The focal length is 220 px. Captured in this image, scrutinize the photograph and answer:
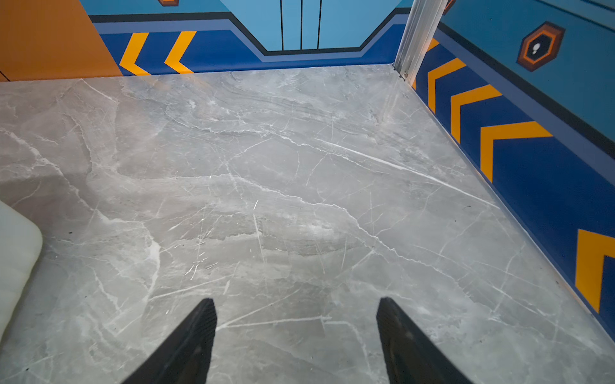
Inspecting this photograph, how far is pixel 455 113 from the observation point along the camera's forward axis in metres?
0.38

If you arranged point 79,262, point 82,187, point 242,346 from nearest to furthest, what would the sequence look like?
point 242,346 < point 79,262 < point 82,187

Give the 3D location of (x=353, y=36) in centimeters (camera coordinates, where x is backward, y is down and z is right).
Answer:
(-43.7, -28.5, 10.6)

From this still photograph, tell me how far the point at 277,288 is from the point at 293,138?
190 millimetres

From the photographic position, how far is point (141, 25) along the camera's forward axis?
377mm

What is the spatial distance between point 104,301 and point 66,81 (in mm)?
416

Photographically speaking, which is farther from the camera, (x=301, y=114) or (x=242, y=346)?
(x=301, y=114)

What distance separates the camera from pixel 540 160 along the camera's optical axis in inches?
10.40

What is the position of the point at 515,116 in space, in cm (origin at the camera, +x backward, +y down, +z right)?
(-28.7, -8.8, 28.5)

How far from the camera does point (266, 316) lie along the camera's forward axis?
181 mm

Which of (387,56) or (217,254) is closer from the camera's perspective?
(217,254)

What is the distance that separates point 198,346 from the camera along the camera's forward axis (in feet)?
0.25

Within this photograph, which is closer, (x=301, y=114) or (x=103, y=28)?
(x=301, y=114)

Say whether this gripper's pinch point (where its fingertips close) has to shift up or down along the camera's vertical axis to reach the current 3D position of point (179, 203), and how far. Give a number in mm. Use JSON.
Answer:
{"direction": "up", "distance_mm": 33}

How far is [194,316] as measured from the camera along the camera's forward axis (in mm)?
79

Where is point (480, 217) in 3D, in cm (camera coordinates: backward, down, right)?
(-24.0, 3.3, 20.0)

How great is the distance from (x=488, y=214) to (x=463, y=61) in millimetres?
255

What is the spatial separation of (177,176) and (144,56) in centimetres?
30.4

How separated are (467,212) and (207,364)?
27.8 cm

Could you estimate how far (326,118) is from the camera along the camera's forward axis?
0.34 metres

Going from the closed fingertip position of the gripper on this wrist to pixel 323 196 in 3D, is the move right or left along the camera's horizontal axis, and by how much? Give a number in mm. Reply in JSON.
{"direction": "right", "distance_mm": 27}

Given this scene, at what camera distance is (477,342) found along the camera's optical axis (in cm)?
17.3

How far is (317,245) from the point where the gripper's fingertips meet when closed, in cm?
12.4

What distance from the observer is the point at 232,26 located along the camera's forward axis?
15.64 inches

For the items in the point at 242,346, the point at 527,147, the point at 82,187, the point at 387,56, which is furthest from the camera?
the point at 387,56

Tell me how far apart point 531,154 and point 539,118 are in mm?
40

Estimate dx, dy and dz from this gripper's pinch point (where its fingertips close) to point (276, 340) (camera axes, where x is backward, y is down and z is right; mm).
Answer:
(-77, 64, -18)
